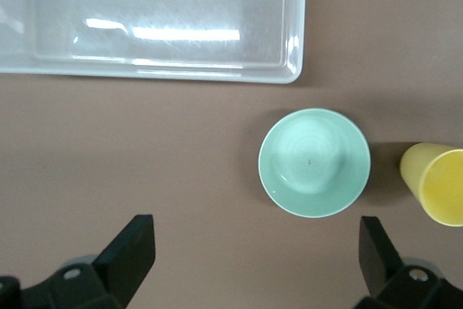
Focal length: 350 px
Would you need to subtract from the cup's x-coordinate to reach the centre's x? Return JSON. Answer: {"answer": "yes"}
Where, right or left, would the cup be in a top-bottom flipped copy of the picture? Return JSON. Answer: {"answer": "right"}
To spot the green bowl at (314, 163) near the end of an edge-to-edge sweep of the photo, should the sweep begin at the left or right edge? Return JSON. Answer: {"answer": "left"}
